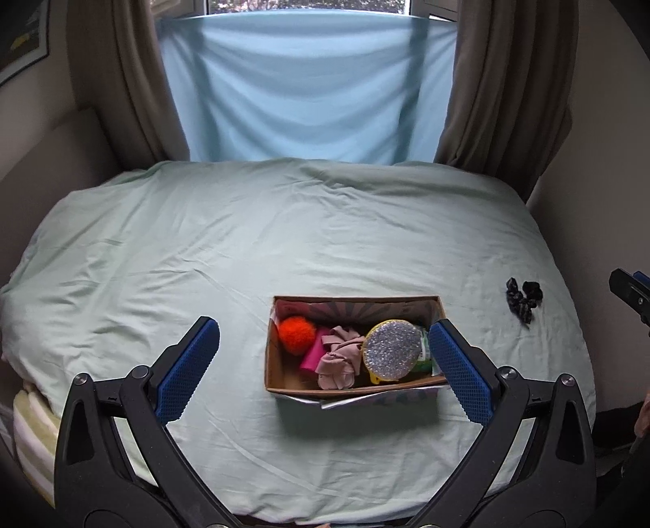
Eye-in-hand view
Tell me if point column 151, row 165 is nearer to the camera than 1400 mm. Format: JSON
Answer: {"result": true}
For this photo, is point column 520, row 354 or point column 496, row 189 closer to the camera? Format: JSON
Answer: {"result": "point column 520, row 354"}
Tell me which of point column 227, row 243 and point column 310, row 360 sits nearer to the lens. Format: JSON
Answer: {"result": "point column 310, row 360"}
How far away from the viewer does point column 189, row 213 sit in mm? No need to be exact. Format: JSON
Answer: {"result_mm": 714}
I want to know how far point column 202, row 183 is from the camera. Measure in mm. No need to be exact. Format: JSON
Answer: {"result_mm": 815}
